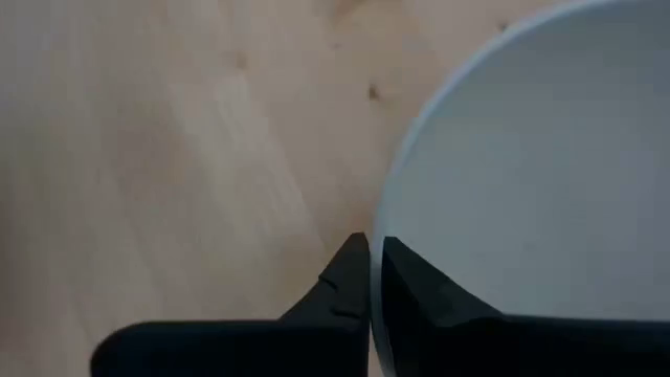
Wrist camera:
1. Along the viewing direction, how far away is pixel x=590, y=202? Roughly is fine. Answer in a sentence.
It's roughly 129 mm from the lens.
2. Does the camera see pixel x=562, y=330 at a greater distance than pixel x=29, y=253? True or false?
false
3. distance camera pixel x=360, y=187
Roughly is fine. Answer in a sentence.
It's roughly 158 mm from the lens.
4. Compute the norm of the vector from pixel x=318, y=109 to pixel x=360, y=187. Roughly is fine. Answer in a sentence.
My estimate is 42 mm.
5. Less than 70 mm between the lens and pixel x=254, y=90? True or false?
false
6. Range to pixel x=318, y=109? Roughly is fine. Answer in a sentence.
It's about 162 mm away.
7. Depth reading at pixel x=257, y=254? Roughly is fine. Answer in a sentence.
The depth is 160 mm.
